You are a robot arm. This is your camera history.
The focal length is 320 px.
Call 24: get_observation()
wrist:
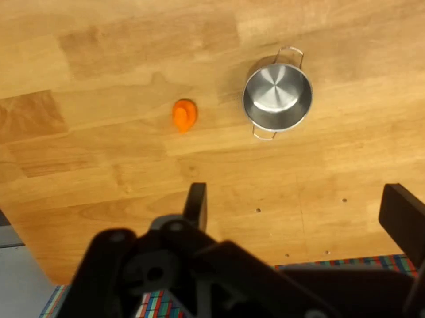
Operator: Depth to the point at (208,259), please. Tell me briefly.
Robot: The point at (208,259) sits about 90 millimetres away.
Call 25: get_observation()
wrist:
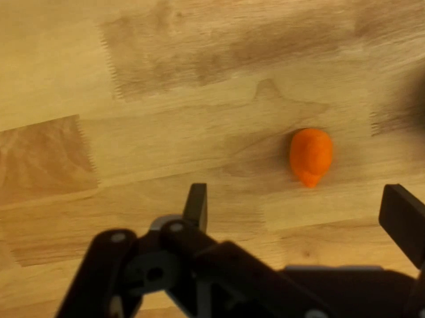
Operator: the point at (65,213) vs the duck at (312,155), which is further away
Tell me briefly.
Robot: I'd go with the point at (65,213).
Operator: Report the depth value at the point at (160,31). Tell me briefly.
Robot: The camera is 282 millimetres from the point at (160,31).
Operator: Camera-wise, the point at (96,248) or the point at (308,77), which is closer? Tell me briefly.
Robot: The point at (96,248) sits closer.
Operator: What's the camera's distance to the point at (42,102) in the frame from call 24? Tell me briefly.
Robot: Around 557 millimetres.
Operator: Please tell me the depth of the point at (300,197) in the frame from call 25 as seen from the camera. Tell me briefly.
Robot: About 304 millimetres from the camera.
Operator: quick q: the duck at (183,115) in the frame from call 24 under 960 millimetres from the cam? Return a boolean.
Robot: true
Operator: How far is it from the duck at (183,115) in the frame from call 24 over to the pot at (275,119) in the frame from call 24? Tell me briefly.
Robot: Roughly 139 millimetres.
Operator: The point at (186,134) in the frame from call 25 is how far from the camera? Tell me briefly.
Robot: Around 305 millimetres.
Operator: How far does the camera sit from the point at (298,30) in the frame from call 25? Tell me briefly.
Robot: Maybe 264 millimetres.
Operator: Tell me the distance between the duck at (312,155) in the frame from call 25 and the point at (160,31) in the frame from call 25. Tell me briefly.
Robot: About 166 millimetres.
